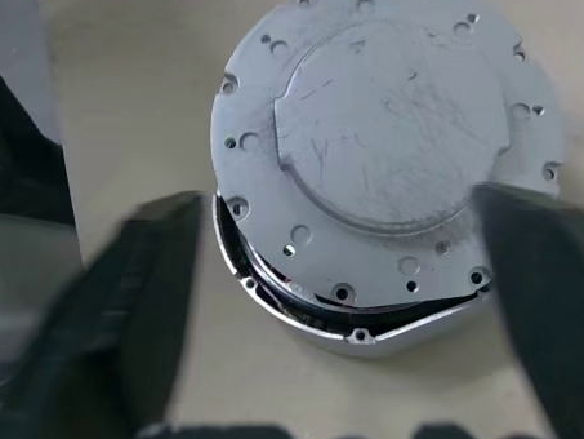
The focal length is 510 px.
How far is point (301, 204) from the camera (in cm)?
12.2
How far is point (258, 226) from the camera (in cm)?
12.2
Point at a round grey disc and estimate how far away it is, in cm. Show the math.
Location: (373, 100)
Edges: (214, 162), (560, 122)
Size in the image = √((560 - 214)² + (162 - 122)²) = 348 px
True size ≈ 8.7 cm
Depth = focal length × true size / size in the image = 510 × 8.7 / 348 = 12.8 cm
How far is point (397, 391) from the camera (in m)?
0.14
